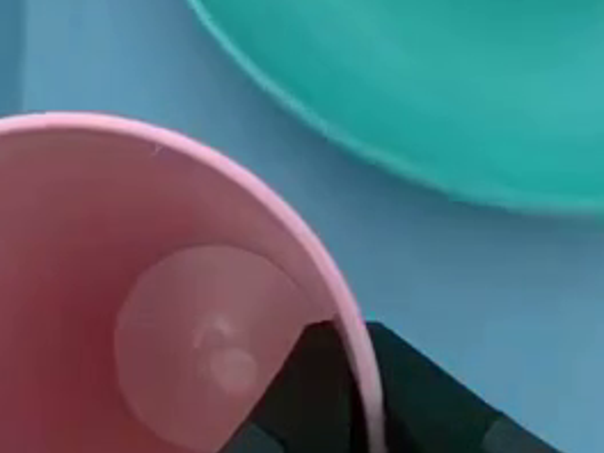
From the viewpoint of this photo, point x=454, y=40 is 0.22 m away.
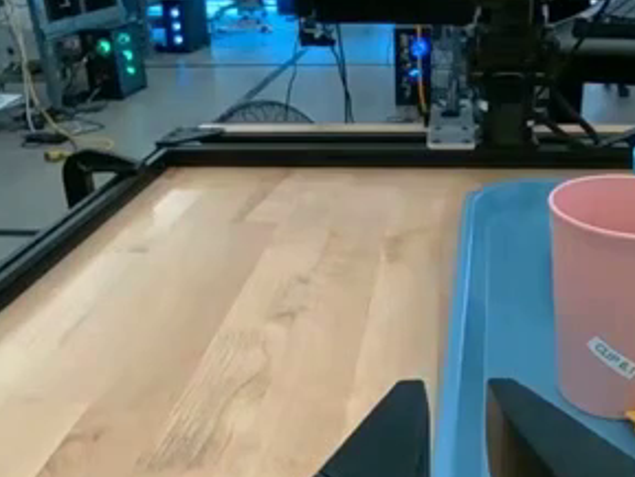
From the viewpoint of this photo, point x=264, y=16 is 5.02 m away.
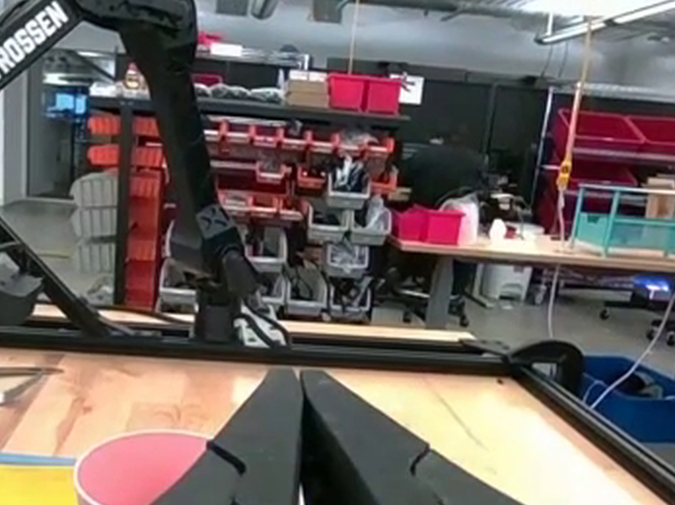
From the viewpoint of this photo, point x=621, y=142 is 3.80 m away.
